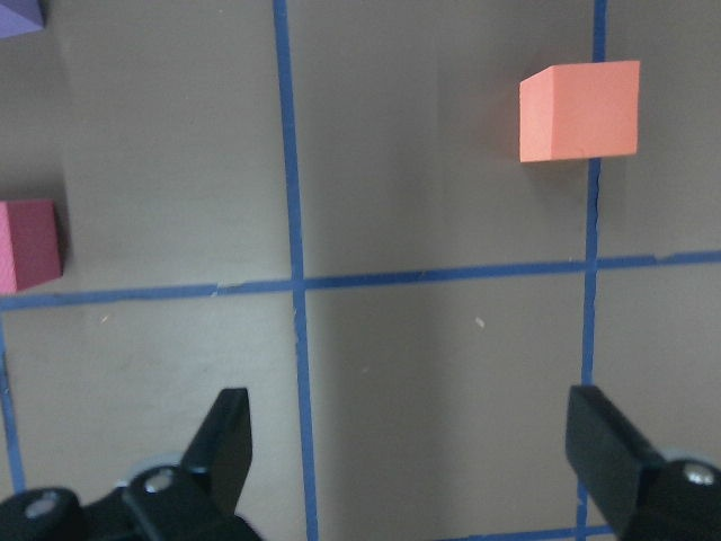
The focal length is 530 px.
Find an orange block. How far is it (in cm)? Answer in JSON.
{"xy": [579, 107], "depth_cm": 34.4}
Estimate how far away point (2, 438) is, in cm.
42.3
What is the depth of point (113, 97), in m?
0.383
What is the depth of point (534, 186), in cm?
41.1
